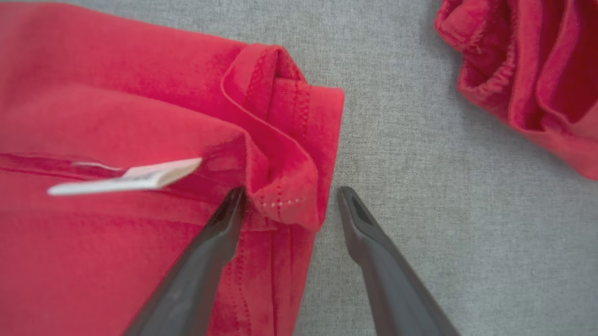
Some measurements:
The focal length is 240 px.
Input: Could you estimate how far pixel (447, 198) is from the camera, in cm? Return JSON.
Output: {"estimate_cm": 10.8}
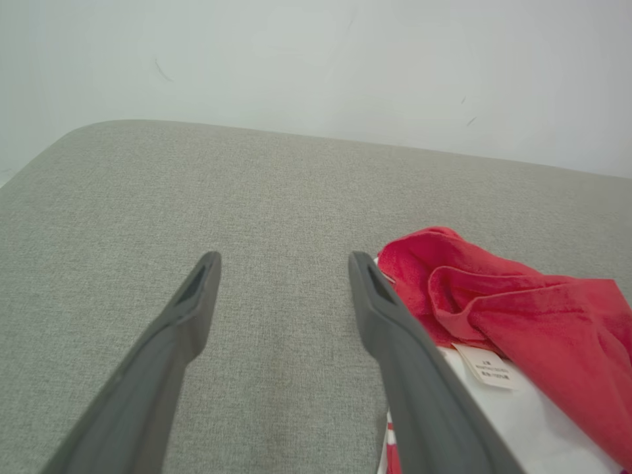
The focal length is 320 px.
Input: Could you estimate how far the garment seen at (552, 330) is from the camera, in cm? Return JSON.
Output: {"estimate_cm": 19.4}
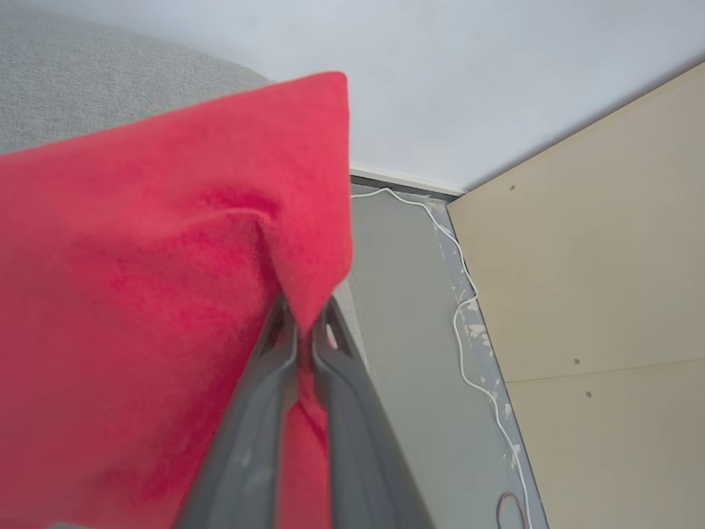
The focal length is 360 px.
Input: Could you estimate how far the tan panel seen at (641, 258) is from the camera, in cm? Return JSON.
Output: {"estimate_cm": 78.2}
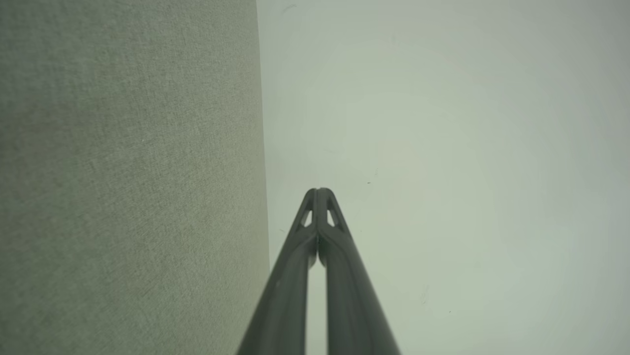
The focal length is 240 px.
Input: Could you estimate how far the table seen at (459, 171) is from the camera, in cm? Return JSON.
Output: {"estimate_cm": 58.2}
